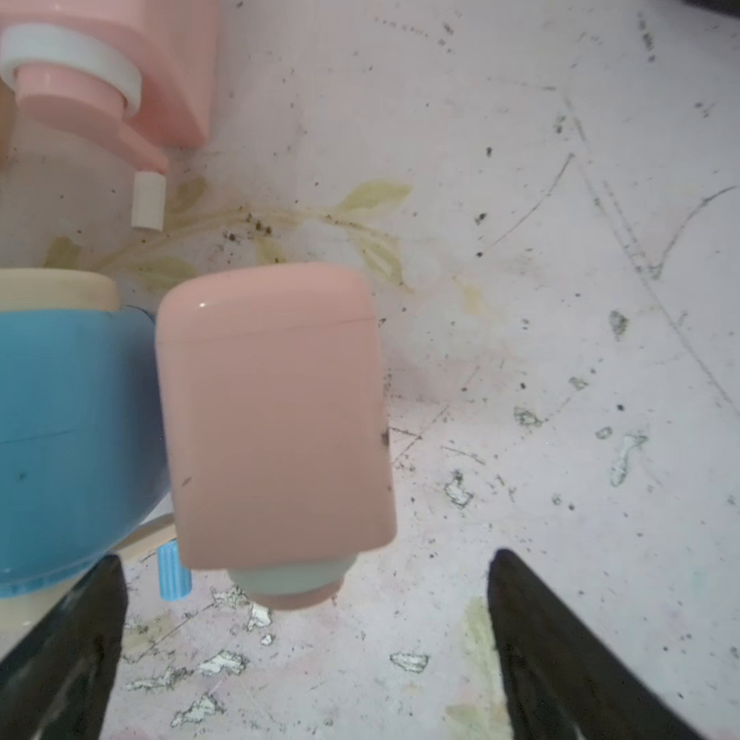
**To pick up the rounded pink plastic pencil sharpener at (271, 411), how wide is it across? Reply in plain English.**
To fit around the rounded pink plastic pencil sharpener at (271, 411), the fingers should spread 49 millimetres.

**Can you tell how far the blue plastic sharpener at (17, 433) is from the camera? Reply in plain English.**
Looking through the camera, the blue plastic sharpener at (17, 433) is about 99 millimetres away.

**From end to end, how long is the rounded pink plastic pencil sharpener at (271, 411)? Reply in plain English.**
At full length, the rounded pink plastic pencil sharpener at (271, 411) measures close to 72 millimetres.

